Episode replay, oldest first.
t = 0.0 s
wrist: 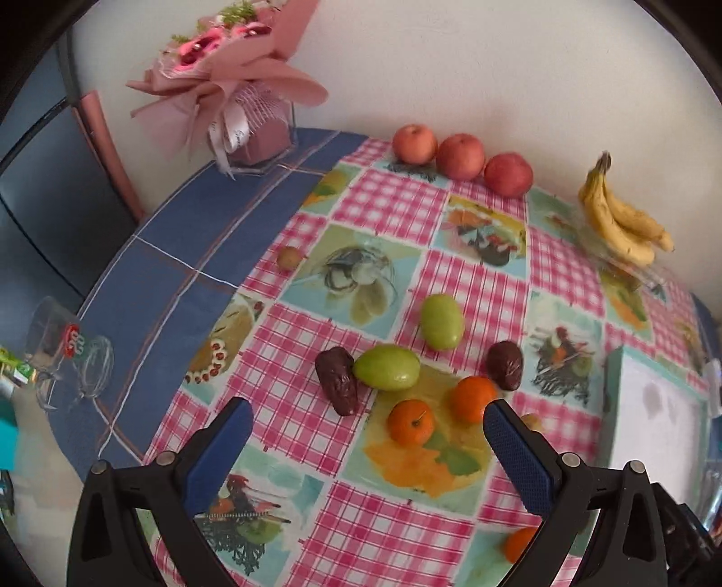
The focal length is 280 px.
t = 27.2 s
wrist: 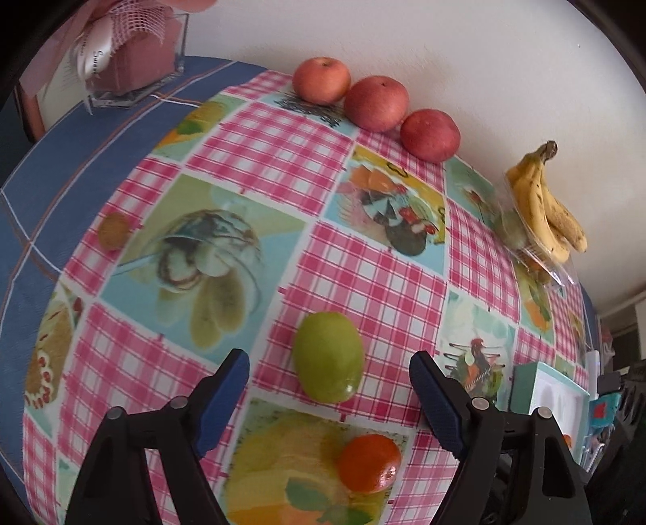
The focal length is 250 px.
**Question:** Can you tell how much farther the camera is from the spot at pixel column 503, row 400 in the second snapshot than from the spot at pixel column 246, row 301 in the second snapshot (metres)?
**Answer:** 0.036

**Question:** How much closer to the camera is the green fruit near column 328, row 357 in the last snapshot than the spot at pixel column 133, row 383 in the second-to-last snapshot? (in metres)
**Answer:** 0.098

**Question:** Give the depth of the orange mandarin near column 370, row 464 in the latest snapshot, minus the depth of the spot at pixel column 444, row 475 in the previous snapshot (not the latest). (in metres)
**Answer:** -0.084

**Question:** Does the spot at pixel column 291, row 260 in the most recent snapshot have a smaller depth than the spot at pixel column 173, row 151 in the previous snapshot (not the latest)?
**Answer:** Yes.

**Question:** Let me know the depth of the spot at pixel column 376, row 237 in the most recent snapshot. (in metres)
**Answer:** 0.191

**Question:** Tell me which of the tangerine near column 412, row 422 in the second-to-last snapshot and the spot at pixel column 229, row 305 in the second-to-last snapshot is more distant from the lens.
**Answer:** spot at pixel column 229, row 305 in the second-to-last snapshot

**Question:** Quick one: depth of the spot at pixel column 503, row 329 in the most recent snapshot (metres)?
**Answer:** 0.207

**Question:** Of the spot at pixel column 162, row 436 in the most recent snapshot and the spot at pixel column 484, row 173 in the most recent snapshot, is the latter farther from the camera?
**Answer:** Yes.

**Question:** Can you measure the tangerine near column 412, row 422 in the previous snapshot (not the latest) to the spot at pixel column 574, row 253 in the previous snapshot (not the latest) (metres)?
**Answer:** 0.337

